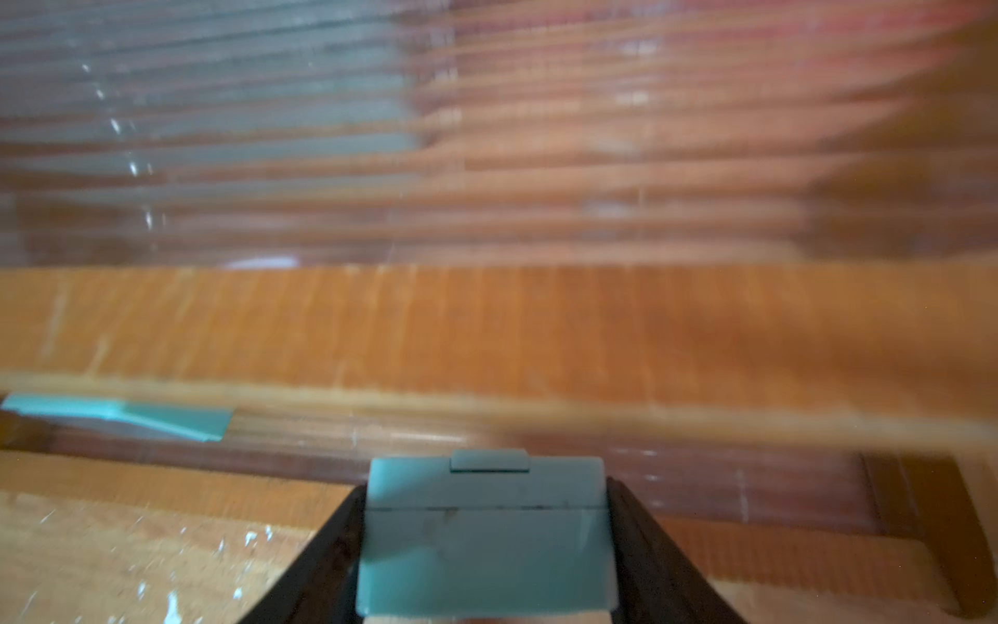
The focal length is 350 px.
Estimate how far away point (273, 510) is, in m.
0.172
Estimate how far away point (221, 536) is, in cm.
19.4
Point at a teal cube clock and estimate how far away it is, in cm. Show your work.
Location: (486, 527)
Endpoints: (364, 533), (611, 533)
Size in the image = 611 - 364 = 247 px
Actual size ≈ 5.8 cm
Depth = focal length * actual size / size in the image = 350 * 5.8 / 247 = 8.2 cm
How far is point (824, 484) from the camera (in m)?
0.165
